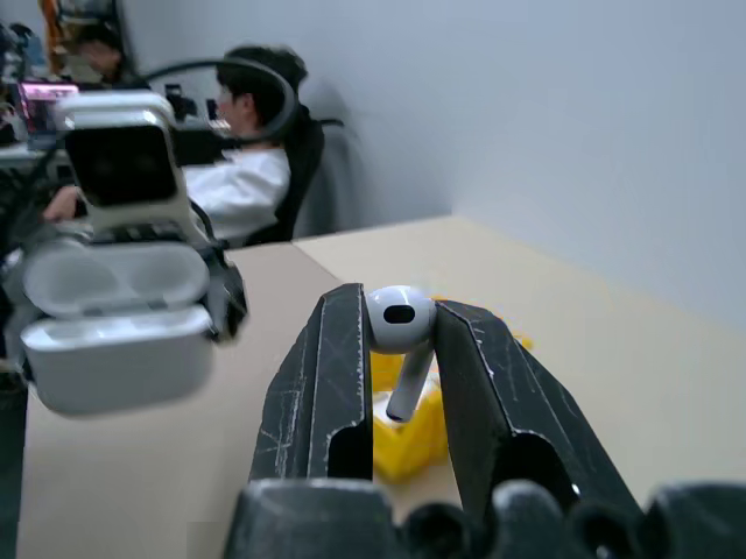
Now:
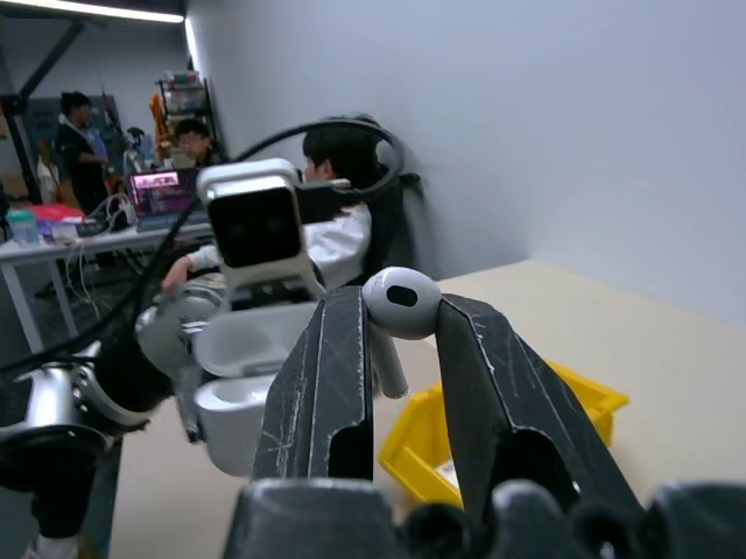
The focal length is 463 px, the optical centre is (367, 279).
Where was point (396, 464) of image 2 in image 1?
hidden
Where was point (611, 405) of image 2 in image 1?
hidden
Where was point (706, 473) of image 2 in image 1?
hidden
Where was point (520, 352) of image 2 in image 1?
on the gripper
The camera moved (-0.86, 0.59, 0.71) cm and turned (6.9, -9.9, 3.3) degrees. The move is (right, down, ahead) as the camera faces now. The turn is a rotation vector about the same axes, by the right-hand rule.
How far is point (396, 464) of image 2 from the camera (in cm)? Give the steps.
Match in image 1: hidden, so can't triangulate
Depth by eye ≈ 37.0 cm
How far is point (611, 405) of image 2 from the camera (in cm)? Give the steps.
Match in image 1: hidden, so can't triangulate
Depth by eye ≈ 37.8 cm
